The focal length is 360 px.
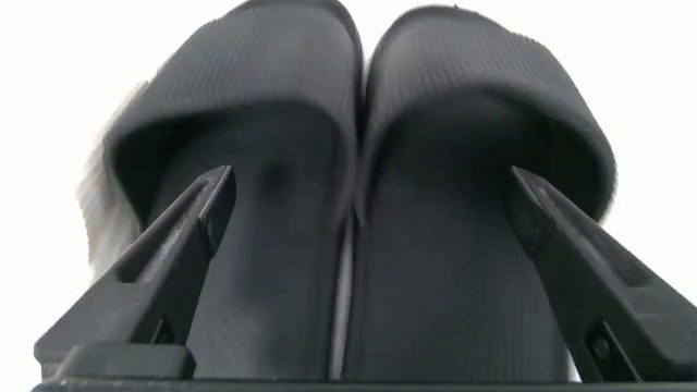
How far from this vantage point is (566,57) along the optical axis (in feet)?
0.608

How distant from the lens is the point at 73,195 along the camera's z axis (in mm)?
193

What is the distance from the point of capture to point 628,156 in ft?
0.663

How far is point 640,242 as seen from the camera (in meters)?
0.190

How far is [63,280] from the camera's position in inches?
6.71

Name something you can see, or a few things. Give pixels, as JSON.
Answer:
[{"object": "black slippers", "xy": [361, 218]}]
